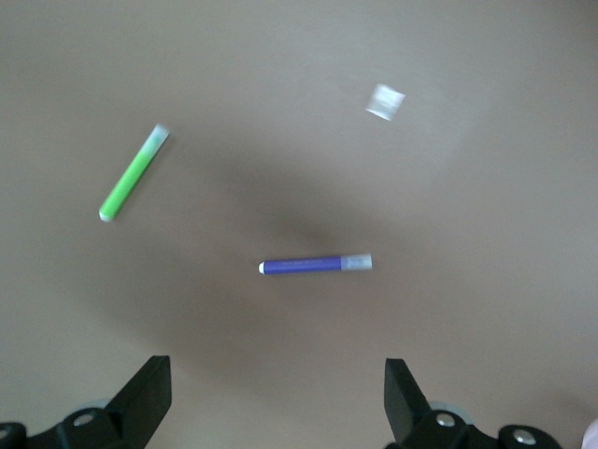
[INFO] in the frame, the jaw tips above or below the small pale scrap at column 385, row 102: Below.
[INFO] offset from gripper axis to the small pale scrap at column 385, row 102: Right by 0.097 metres / up by 0.174 metres.
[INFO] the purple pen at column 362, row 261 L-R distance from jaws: Right by 0.080 metres.
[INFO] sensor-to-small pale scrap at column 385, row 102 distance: 0.376 metres.
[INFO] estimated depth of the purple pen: 0.426 metres.
